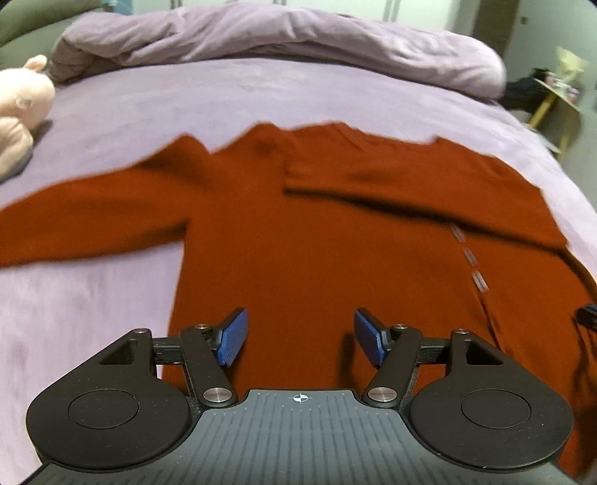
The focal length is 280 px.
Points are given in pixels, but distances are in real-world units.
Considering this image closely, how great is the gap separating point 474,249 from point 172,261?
27.5 cm

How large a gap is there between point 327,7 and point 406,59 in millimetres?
1405

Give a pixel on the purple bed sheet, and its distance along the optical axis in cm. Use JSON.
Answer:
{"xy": [223, 101], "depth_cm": 42.6}

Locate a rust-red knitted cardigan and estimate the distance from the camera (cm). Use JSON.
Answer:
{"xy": [316, 242], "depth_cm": 21.9}

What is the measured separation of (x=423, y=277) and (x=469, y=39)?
104.8 centimetres

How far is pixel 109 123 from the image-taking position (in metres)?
0.369

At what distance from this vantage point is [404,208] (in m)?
0.257

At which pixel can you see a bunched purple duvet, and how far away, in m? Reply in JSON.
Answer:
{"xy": [298, 40], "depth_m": 0.636}

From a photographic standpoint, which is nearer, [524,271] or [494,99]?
[524,271]

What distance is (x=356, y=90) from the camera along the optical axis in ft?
1.707

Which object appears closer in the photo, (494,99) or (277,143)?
(277,143)

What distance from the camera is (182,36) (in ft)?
1.956

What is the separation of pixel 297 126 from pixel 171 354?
35.6cm

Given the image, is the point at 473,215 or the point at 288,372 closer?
the point at 288,372

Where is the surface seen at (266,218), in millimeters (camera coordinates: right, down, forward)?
(-27, -24, 233)

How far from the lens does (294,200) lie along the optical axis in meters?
0.255

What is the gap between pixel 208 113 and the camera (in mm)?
390

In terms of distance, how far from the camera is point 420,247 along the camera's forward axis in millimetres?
227

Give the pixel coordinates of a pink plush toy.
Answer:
[18,108]

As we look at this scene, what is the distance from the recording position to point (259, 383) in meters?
0.146

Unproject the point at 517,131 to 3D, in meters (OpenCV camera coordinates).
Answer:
(0.625, -0.332, 0.565)
